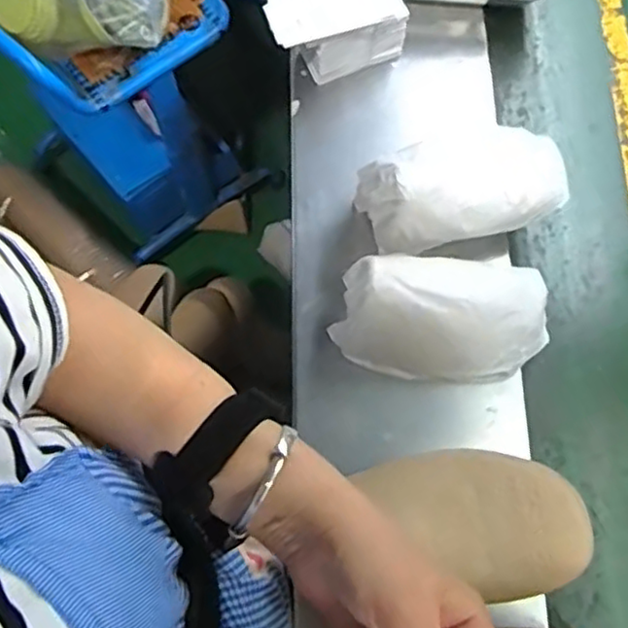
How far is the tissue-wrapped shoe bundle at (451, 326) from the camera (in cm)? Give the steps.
Edge pixels: (327, 327), (548, 337)
Real span ≈ 22.2 cm
Span in pixels = sqrt((548 - 327)^2 + (337 - 327)^2) = 221 px
Focal length ≈ 670 px
Distance from the camera = focal length * real span / span in pixels = 670 * 22.2 / 221 = 67.3 cm
